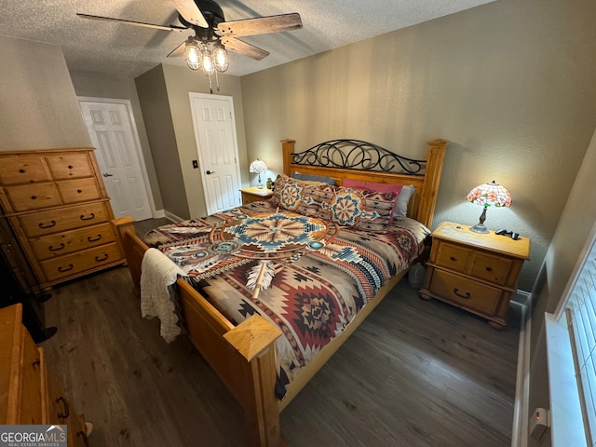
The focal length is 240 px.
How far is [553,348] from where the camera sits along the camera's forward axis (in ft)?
3.46

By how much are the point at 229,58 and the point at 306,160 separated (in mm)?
1615

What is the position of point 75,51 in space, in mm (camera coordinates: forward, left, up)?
(2645, 2483, 1921)

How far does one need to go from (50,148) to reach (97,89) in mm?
1733

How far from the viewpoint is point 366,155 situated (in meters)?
2.81

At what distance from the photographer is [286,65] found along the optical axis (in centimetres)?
327

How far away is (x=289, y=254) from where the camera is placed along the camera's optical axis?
176 cm

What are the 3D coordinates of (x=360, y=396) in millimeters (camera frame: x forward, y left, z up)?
(1470, -391, -1073)

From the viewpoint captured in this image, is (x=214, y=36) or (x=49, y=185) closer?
(x=214, y=36)

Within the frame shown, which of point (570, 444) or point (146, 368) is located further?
point (146, 368)

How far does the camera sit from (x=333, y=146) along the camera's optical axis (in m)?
3.08

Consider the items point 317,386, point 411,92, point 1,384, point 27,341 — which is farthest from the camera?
point 411,92

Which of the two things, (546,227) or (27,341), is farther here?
(546,227)

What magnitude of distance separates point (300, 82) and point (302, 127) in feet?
1.83

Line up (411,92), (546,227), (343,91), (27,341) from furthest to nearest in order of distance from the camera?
(343,91), (411,92), (546,227), (27,341)

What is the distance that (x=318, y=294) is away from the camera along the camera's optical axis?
136 cm

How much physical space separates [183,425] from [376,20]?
131 inches

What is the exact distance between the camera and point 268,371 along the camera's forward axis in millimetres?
988

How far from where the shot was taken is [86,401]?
4.81ft

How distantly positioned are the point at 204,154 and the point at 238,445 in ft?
12.0

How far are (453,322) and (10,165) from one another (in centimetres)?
419

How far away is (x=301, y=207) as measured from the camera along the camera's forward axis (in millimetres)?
2639

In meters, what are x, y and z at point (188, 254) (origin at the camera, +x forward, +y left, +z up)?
(1.76, 0.81, -0.23)
